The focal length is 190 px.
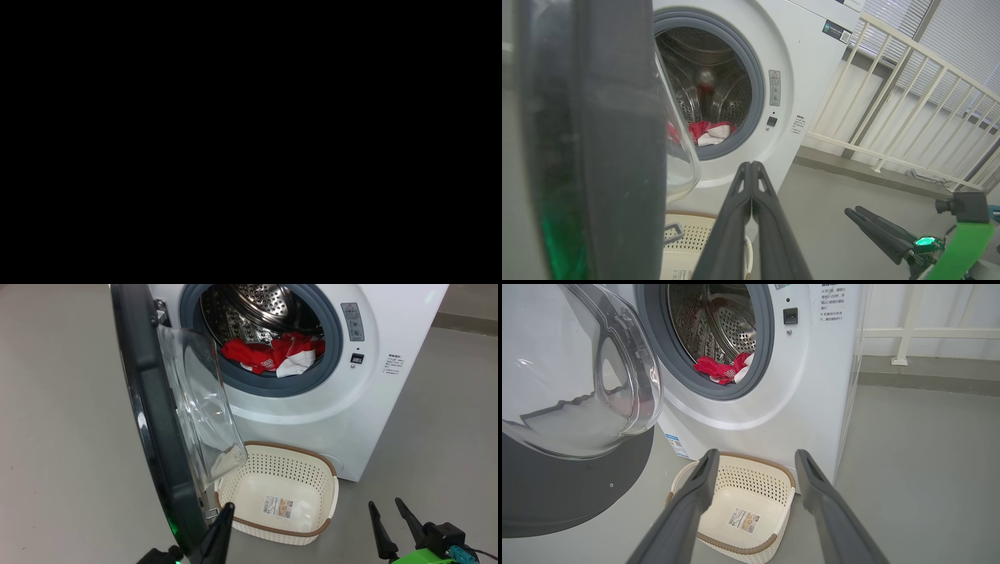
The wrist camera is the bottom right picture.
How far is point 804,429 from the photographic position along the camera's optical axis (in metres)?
0.38

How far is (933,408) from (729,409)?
2.572 ft

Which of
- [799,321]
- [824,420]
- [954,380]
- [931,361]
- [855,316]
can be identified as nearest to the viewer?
[855,316]

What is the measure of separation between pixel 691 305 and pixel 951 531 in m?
0.84

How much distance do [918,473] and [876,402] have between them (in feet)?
1.20

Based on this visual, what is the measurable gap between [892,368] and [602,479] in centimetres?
109.4

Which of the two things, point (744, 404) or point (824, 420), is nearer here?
point (824, 420)

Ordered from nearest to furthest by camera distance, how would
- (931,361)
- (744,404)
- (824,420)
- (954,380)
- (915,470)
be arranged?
1. (824,420)
2. (744,404)
3. (915,470)
4. (954,380)
5. (931,361)

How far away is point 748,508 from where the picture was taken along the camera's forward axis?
525 mm

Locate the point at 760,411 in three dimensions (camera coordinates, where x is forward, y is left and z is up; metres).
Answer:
(0.423, -0.026, 0.026)

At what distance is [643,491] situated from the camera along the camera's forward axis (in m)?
0.66

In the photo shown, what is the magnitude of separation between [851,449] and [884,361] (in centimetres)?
58.1

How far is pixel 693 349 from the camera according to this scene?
0.54m

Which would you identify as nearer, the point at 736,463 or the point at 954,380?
the point at 736,463

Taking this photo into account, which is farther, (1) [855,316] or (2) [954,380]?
(2) [954,380]

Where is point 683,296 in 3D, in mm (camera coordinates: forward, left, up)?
(496, 171, 335)

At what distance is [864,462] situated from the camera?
1.887ft

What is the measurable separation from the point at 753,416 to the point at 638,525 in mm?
473

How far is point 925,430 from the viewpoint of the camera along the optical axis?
2.038 feet

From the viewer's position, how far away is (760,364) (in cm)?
35.5

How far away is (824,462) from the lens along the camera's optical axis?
400mm

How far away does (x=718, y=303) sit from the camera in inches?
23.39

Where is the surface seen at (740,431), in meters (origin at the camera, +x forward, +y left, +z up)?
(0.473, 0.021, -0.019)
